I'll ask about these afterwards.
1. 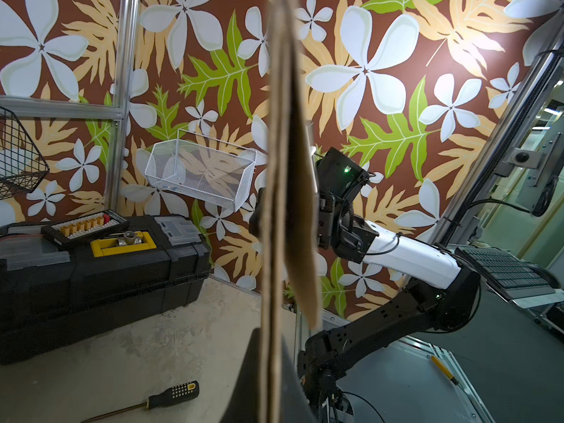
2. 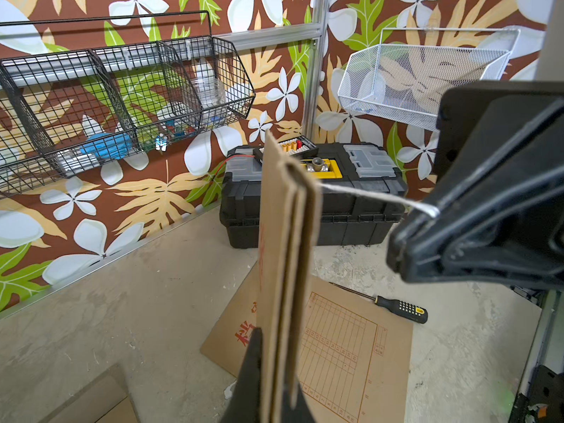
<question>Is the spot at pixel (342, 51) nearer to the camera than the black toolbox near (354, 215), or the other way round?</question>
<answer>black toolbox near (354, 215)</answer>
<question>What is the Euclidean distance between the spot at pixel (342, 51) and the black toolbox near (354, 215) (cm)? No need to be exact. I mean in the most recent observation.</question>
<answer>46</answer>
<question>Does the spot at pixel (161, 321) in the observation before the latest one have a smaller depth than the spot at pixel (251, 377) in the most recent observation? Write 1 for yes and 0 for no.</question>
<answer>0</answer>
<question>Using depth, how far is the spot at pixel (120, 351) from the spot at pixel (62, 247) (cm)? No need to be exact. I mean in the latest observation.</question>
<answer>27</answer>
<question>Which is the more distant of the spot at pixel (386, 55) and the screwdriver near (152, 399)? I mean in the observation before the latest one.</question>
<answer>spot at pixel (386, 55)</answer>
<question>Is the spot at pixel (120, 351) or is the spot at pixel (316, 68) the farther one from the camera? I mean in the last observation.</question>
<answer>spot at pixel (316, 68)</answer>
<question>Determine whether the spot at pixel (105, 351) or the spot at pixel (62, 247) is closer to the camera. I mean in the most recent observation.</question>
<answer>spot at pixel (105, 351)</answer>
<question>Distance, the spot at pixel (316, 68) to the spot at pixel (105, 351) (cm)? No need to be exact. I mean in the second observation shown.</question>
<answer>86</answer>
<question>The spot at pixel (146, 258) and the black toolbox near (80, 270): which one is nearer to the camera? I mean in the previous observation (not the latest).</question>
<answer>black toolbox near (80, 270)</answer>
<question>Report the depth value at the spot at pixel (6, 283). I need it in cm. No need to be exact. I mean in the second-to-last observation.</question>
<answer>35</answer>
